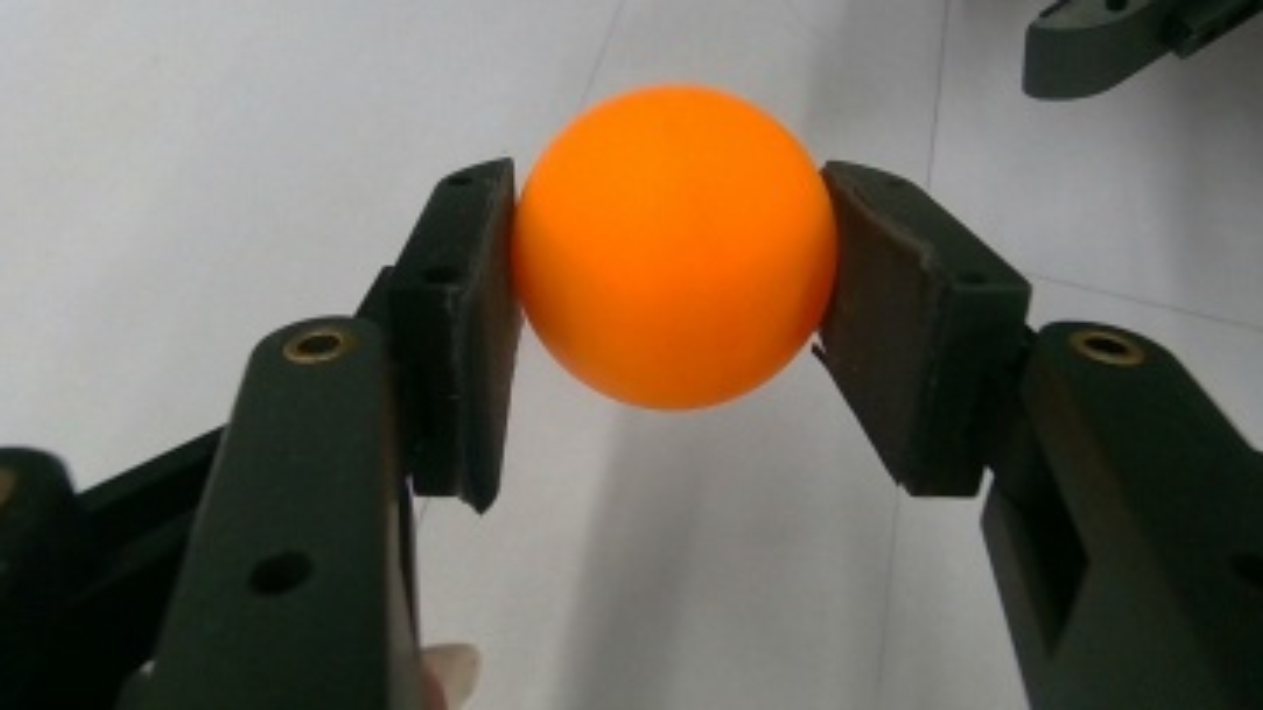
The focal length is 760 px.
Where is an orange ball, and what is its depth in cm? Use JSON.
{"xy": [673, 236], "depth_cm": 7.4}
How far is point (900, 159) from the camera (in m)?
0.198
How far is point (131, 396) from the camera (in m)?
0.163
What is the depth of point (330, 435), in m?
0.062
